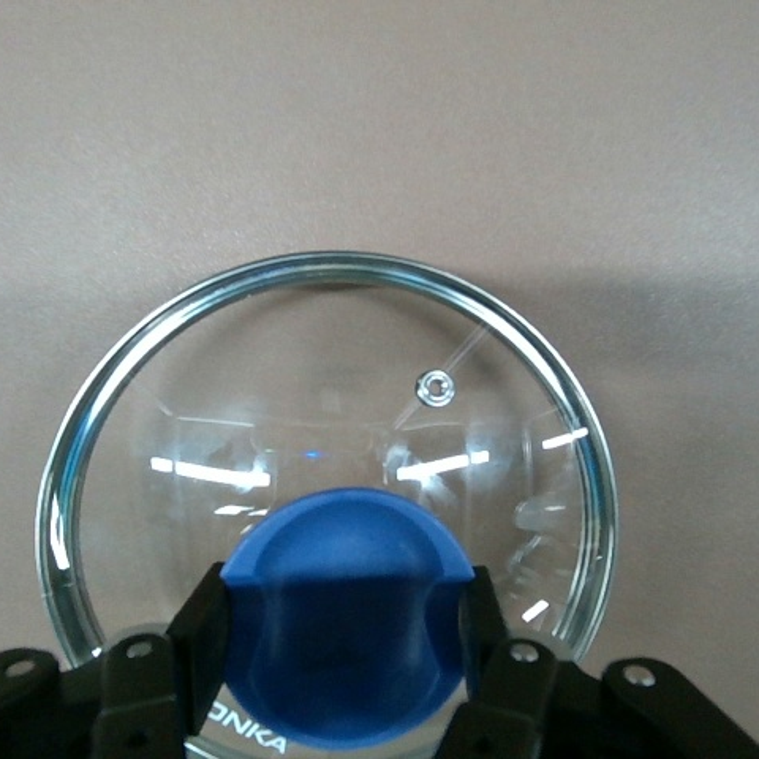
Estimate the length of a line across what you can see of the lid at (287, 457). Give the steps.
Real size ~ 16.4 cm
Endpoints: (50, 460), (608, 453)
Size in pixels = sqrt((608 - 50)**2 + (460 - 453)**2) = 558 px
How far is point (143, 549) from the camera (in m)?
0.216
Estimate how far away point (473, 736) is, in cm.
8.5
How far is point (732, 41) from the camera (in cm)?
19.9
